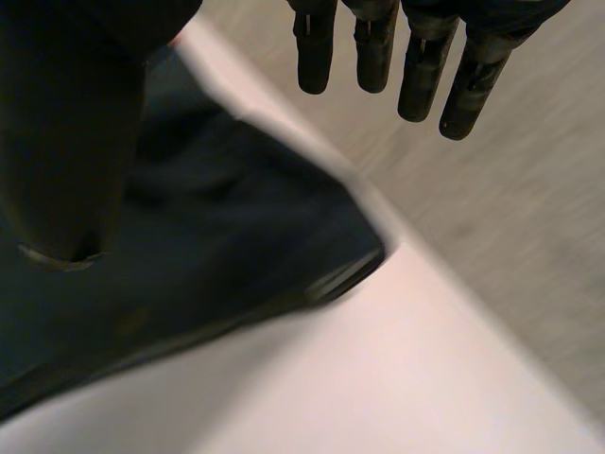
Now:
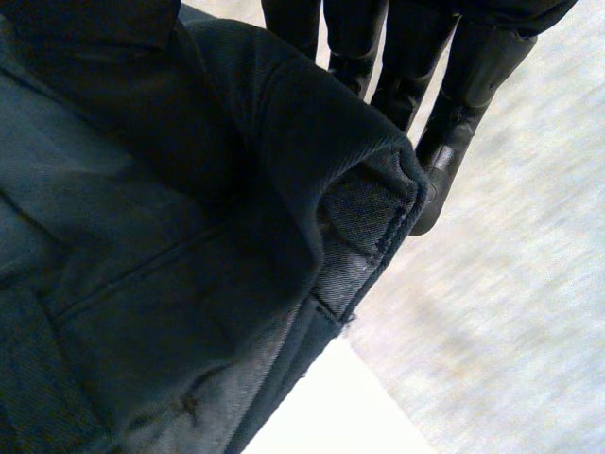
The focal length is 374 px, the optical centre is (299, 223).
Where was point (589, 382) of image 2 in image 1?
out of view
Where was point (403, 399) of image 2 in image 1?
[541, 340]
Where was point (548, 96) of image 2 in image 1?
out of view
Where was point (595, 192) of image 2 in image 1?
out of view
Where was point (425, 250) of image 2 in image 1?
[565, 186]
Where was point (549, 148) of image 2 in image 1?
out of view
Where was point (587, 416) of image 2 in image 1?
out of view
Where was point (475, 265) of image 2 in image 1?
out of view
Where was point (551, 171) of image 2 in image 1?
out of view
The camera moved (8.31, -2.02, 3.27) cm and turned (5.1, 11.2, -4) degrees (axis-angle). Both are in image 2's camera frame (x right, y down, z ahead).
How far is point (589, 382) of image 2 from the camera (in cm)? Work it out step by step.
In image 1: out of view, so can't triangulate
Depth by eye ≈ 49.9 cm
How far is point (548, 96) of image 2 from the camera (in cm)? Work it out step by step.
In image 1: out of view, so can't triangulate
Depth by eye ≈ 49.7 cm
